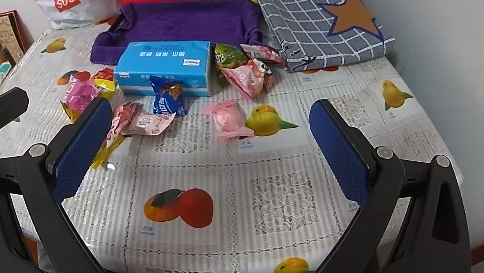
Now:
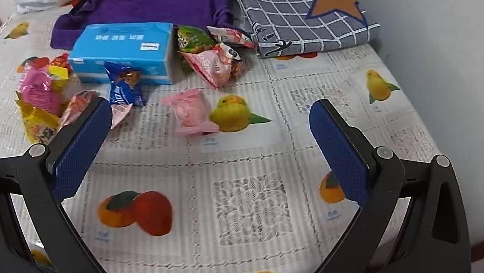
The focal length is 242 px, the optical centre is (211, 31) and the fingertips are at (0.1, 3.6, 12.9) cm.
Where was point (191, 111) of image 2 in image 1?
[229, 118]
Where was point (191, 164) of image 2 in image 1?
[230, 164]
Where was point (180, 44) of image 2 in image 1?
[218, 60]
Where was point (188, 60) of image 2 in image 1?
[225, 75]
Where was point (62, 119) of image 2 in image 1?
[112, 127]
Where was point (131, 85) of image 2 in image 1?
[174, 97]
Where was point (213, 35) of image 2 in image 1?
[246, 52]
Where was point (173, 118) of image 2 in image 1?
[212, 125]
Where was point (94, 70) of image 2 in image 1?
[138, 83]
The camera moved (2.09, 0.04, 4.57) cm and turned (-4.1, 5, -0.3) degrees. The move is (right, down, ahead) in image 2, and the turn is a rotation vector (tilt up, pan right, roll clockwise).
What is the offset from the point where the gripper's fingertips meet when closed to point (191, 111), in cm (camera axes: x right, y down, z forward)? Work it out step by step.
Same point in image 1: (229, 118)
Lens distortion: too large to triangulate
Estimated depth ~ 27.7 cm
Right of the camera ~ -2.4 cm
Down from the camera ~ 9.5 cm
From the fingertips = (right, down, depth) - fingertips = (-2.4, 9.5, 27.7) - (0.1, 3.6, 12.9) = (-2.5, 5.9, 14.8) cm
Between the fingers? no
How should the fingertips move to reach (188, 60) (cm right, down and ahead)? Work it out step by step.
Same point in image 1: (225, 75)
Lens distortion: small
Without the rotation = (225, 75) rotated by (4.1, -5, 0.3) degrees = (204, 57)
Parallax in x = 204 - 188 = 16 px
Pixels from centre = 204 - 211 = -7 px
Depth = (focal length * move right - pixels from centre * move ahead) / parallax = (242 * 2.09 - (-7) * 4.57) / 16 = (505.78 - (-31.99)) / 16 = 537.77 / 16 = 33.6 cm
Right of the camera = (x - centre x) * depth / focal length = (188 - 211) * 33.6 / 242 = -3.2 cm
Down from the camera = (y - centre y) * depth / focal length = (60 - 31) * 33.6 / 242 = 4.0 cm
From the fingertips = (right, down, depth) - fingertips = (-3.2, 4.0, 33.6) - (0.1, 3.6, 12.9) = (-3.3, 0.4, 20.7) cm
Between the fingers? no
